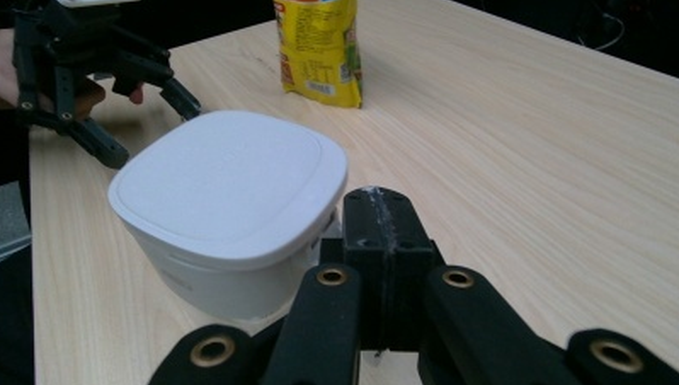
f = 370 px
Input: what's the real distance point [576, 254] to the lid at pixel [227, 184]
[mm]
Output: Approximately 226 mm
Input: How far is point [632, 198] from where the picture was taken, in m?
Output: Approximately 0.274 m
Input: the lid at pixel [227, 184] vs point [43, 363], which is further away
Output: Point [43, 363]
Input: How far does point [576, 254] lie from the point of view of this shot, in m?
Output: Approximately 0.242 m
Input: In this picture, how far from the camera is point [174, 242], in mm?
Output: Approximately 121 mm
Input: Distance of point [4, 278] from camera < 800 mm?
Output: Yes
